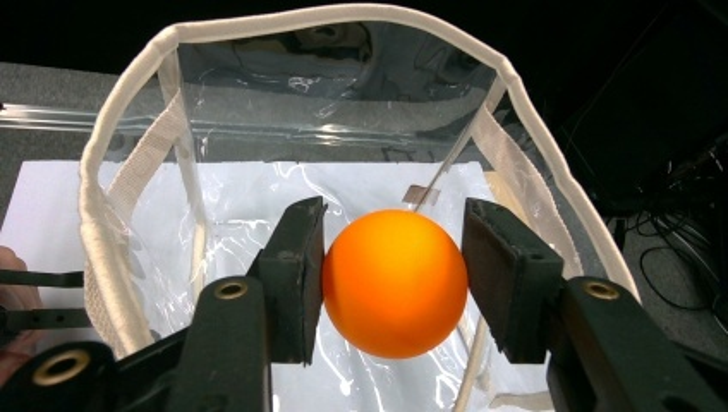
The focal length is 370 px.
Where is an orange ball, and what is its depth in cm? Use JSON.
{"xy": [395, 273], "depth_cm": 8.5}
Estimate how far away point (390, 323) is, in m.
0.084
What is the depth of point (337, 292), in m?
0.090
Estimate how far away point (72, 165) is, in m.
0.351
